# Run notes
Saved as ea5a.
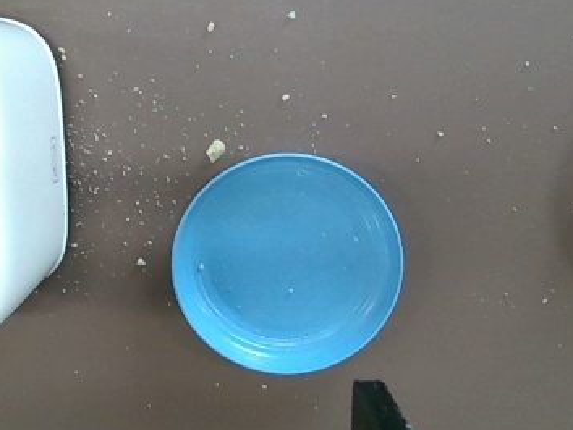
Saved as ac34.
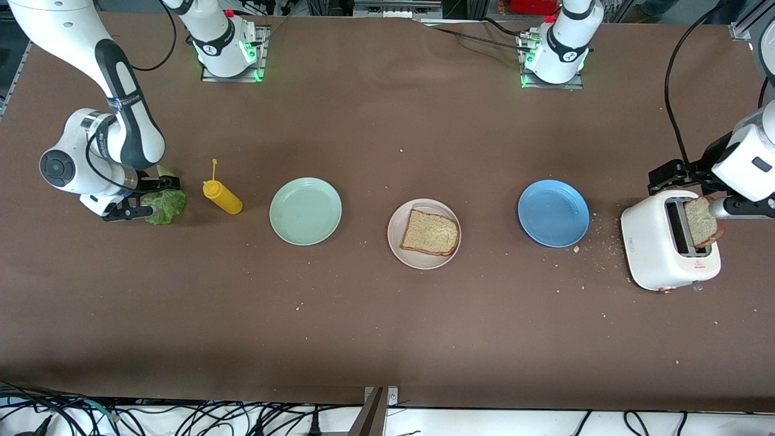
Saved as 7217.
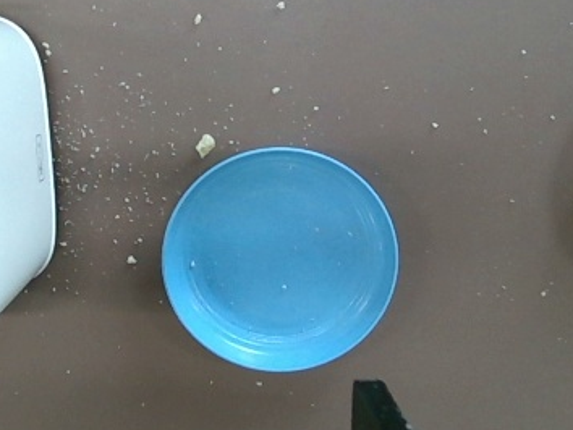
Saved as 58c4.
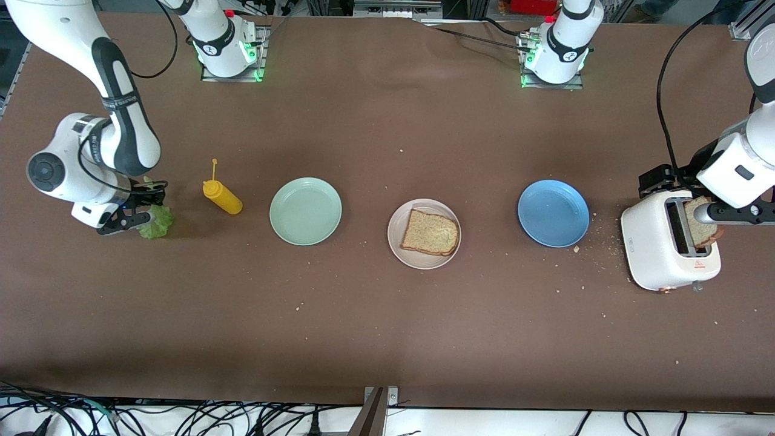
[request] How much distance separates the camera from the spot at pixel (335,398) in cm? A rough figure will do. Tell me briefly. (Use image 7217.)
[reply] I'd say 60 centimeters.
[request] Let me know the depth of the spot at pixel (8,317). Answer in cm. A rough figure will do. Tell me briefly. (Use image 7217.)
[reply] Its depth is about 56 centimeters.
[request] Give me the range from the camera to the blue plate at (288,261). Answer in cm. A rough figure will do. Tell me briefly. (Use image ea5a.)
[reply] Estimated at 56 centimeters.
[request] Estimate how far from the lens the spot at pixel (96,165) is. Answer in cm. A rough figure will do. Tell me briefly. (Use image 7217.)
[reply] 52 centimeters or so.
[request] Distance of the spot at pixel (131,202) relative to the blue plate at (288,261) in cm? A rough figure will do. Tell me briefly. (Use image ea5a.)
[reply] roughly 15 centimeters
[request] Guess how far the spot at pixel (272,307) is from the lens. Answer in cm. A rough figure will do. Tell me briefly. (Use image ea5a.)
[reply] Roughly 58 centimeters from the viewpoint.
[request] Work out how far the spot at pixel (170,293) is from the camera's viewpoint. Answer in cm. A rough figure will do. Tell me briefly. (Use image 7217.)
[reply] It's 53 centimeters away.
